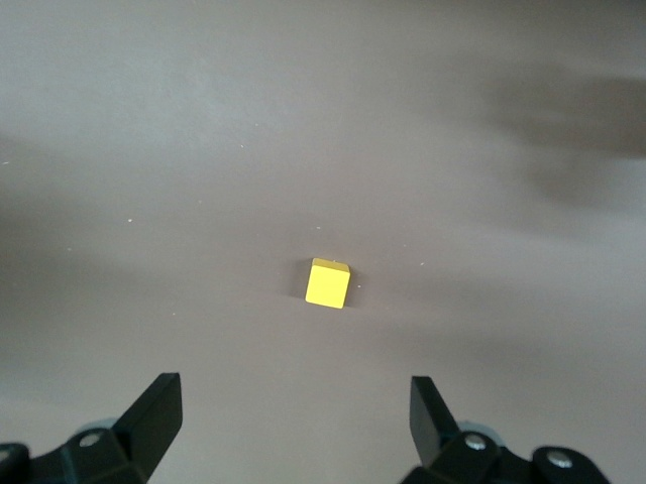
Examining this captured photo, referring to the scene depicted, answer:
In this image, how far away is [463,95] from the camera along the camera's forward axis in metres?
0.500

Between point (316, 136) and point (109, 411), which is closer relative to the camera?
point (316, 136)

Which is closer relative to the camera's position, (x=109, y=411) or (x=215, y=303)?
(x=215, y=303)

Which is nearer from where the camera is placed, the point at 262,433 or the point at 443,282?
the point at 443,282

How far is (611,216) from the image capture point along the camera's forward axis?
1.698ft

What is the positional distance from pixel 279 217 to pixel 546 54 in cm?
40.1

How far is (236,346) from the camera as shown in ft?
1.882

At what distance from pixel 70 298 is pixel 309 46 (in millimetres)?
495

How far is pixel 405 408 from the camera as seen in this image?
57.8 cm

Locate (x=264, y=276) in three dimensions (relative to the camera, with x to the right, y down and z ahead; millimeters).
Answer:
(-86, 47, 554)

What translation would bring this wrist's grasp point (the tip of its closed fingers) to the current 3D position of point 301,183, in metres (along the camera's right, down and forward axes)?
(-0.022, -0.142, 0.365)

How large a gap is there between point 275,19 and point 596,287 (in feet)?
1.841

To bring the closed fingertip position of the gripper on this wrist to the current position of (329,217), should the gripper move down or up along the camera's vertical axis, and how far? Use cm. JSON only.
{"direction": "up", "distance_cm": 9.6}

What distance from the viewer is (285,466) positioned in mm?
605

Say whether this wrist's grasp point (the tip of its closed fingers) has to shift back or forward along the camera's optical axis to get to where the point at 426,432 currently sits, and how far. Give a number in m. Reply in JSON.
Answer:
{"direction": "back", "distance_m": 0.039}

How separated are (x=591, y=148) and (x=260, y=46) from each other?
45.0cm

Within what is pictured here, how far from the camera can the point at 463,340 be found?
0.556 m

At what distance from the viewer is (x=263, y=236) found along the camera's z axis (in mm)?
544

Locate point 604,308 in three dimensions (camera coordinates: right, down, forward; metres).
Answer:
(0.388, 0.090, 0.539)

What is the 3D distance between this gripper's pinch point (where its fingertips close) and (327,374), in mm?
433

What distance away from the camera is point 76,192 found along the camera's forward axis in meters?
0.545

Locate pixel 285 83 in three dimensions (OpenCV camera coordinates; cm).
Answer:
(-5.3, -21.0, 50.8)

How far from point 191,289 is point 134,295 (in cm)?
8.6

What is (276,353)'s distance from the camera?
0.573 meters

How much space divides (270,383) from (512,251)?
39.5cm
